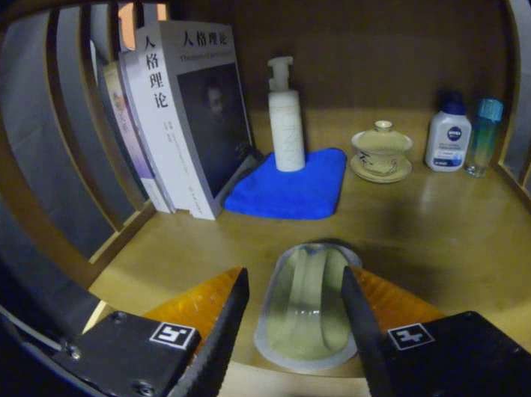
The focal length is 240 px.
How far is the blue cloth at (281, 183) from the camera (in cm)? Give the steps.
Physical size ≈ 12.5 cm
Endpoints: (237, 183), (341, 183)
Size in pixels = 341 − 237 = 104 px
Distance = focal length × physical size / size in pixels = 240 × 12.5 / 104 = 28.8 cm
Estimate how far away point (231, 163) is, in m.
0.307
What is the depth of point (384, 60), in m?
0.268
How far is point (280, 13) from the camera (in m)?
0.251
